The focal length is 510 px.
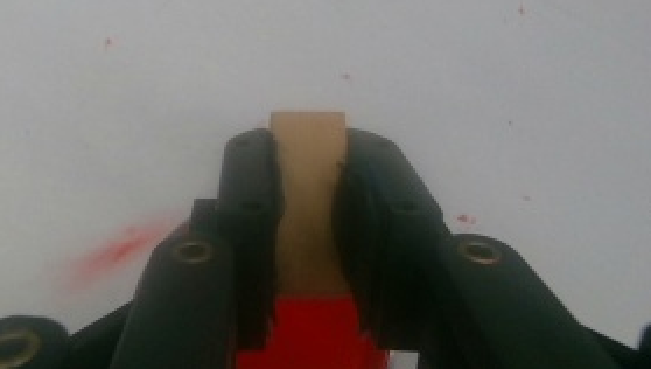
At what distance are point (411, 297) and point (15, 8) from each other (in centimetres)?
20.4

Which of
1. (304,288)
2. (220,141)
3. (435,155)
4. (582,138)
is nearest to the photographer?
(304,288)

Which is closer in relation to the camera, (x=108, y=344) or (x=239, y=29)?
(x=108, y=344)

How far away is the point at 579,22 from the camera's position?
27.2 centimetres

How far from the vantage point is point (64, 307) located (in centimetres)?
15.3

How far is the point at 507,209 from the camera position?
21.0cm

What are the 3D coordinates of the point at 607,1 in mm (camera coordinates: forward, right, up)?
(285, 150, 99)

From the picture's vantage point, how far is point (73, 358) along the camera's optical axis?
2.36 inches

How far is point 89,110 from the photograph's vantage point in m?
0.184

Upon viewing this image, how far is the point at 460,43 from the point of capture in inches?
9.65

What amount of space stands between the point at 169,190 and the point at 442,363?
0.428ft

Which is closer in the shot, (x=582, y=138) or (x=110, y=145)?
(x=110, y=145)

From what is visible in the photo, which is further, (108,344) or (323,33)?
(323,33)

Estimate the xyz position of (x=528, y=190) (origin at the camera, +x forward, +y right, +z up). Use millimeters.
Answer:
(217, 81, -2)

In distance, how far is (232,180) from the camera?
0.287 ft

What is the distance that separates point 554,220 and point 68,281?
0.182 metres

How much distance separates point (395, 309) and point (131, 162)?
0.427 ft

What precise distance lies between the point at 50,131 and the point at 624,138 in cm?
24.3

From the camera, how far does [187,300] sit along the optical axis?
0.063 metres

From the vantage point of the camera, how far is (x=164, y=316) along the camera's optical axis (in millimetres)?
60

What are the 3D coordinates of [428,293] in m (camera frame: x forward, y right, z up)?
(0.077, 0.015, -0.016)

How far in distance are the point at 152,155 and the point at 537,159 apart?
0.159 meters

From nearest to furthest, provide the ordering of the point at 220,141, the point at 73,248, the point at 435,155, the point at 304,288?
the point at 304,288
the point at 73,248
the point at 220,141
the point at 435,155
